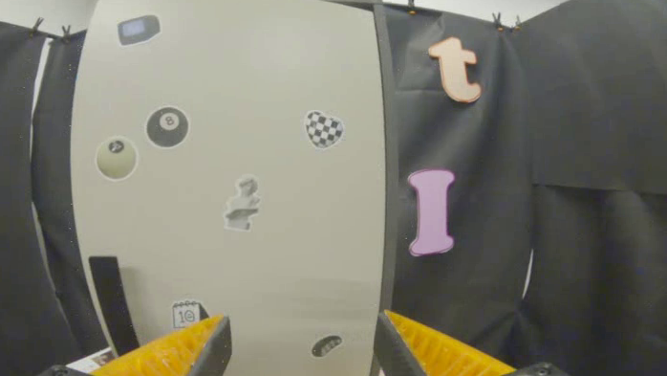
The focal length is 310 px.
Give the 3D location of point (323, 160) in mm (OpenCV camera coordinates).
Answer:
(-11, -37, 353)

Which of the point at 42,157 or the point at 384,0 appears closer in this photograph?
the point at 42,157

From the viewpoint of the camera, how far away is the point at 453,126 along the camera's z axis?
3.161ft

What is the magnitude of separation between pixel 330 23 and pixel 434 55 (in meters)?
0.752

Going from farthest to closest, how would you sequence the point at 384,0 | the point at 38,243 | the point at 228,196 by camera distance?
the point at 384,0
the point at 38,243
the point at 228,196

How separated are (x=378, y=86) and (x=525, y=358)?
4.097 feet

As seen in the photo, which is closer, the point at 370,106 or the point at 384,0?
the point at 370,106

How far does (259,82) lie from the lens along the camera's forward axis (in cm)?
31.3

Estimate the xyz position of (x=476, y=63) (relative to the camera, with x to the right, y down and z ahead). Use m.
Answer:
(0.540, -0.520, 0.954)

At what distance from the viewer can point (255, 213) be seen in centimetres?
32.0

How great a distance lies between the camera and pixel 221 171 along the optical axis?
0.990ft

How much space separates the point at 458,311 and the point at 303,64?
107.8 cm

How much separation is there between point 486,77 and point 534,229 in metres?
0.653

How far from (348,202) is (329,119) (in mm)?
115

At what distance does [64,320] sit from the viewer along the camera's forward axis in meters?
0.713

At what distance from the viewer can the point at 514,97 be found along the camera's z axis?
3.160 feet

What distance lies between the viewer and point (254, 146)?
0.316 meters

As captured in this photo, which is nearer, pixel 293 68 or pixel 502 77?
pixel 293 68

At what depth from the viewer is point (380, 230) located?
1.299ft

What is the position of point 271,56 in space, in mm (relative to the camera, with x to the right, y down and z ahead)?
(-65, -172, 316)

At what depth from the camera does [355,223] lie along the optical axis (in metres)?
0.378

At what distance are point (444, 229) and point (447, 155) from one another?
275 millimetres

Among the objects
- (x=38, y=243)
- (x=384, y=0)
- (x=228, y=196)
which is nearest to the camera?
(x=228, y=196)
